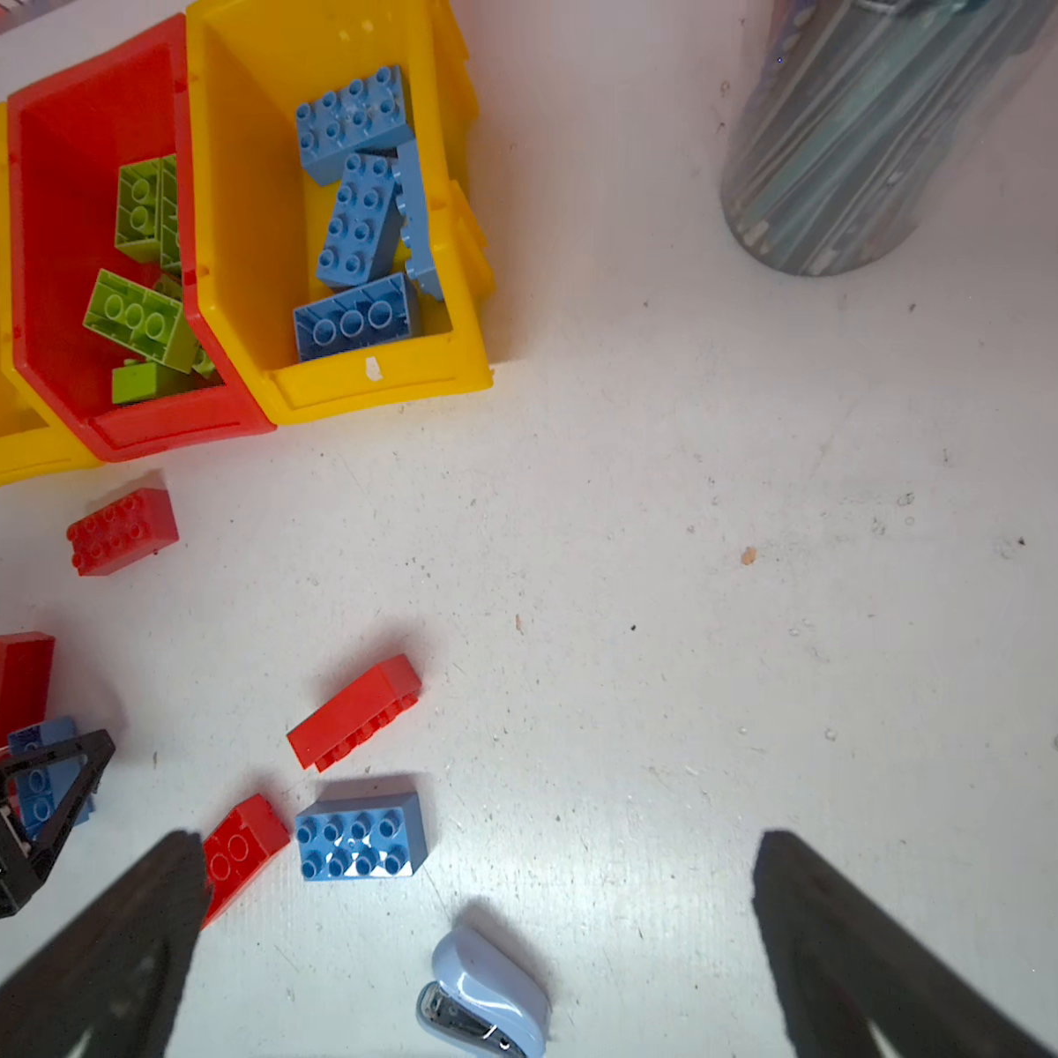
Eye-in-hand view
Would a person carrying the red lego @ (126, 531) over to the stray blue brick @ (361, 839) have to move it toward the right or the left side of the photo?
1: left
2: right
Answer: 2
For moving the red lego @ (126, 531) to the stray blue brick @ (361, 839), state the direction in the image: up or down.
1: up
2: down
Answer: 2
